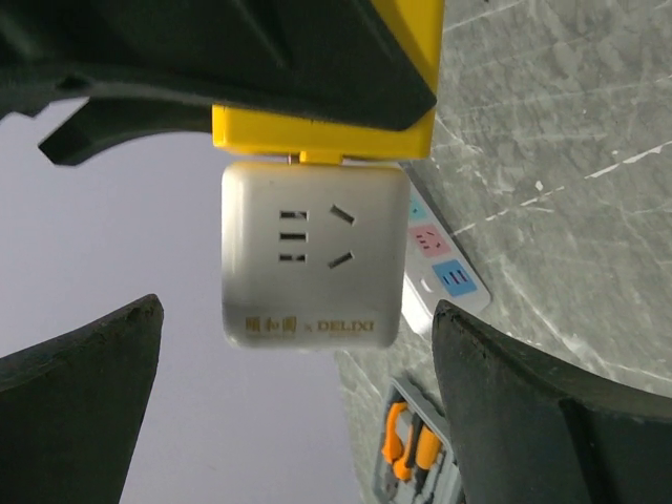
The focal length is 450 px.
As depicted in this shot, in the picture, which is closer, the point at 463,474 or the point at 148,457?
the point at 463,474

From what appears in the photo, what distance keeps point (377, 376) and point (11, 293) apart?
19.25 inches

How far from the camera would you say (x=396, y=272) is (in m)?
0.138

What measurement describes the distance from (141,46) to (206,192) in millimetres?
631

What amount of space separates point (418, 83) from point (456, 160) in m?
0.335

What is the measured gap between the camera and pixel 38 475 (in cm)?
7.9

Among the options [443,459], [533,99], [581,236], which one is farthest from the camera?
[443,459]

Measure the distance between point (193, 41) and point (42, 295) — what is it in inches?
23.73

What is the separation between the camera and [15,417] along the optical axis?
0.073 m

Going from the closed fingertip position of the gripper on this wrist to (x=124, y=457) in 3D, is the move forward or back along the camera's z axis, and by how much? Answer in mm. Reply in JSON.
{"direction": "back", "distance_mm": 32}

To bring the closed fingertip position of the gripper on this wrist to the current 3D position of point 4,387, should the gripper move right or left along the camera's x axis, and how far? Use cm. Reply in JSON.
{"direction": "left", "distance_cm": 4.2}

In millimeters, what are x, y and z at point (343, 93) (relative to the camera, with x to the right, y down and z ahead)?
(2, -38, 110)

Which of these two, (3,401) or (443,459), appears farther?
(443,459)

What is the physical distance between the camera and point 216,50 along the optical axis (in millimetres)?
101

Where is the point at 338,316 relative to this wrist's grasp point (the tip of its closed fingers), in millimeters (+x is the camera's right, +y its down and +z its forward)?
(13, 1, -11)

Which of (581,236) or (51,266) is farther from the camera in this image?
(51,266)

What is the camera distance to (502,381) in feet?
0.310

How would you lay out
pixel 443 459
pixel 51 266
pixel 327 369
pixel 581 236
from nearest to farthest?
pixel 581 236 < pixel 443 459 < pixel 51 266 < pixel 327 369

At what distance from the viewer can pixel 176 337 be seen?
2.085 feet

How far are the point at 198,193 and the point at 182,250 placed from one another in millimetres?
95

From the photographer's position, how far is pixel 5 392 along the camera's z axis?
0.071 m

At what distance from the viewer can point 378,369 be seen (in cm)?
60.6

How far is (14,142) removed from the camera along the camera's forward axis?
1.966 ft

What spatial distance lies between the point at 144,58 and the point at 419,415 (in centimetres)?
46.3

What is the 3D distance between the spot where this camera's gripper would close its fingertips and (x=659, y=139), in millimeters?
254

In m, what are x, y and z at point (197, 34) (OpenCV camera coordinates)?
(-0.031, -0.049, 0.099)

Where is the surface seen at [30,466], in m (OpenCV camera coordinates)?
(-0.054, 0.038, 0.077)
